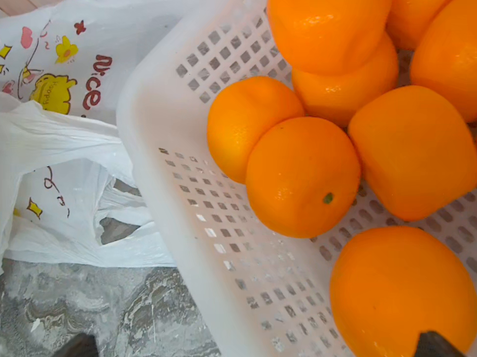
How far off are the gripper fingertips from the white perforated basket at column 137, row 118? 16.0 centimetres
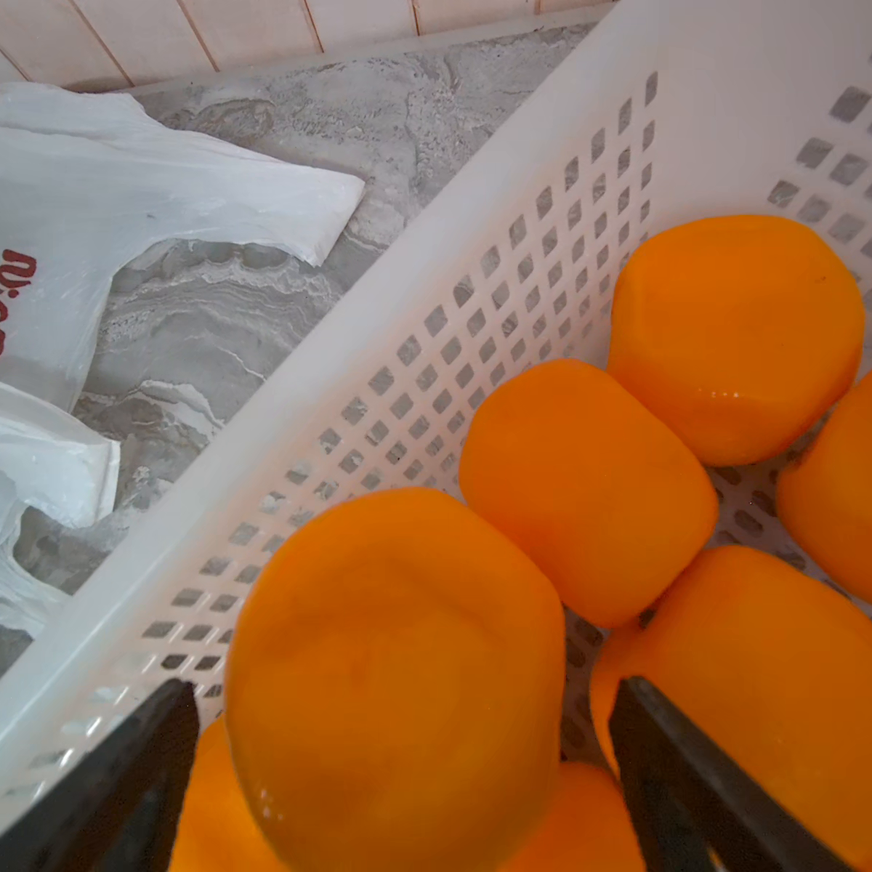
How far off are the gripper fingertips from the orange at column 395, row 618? 1.7 centimetres
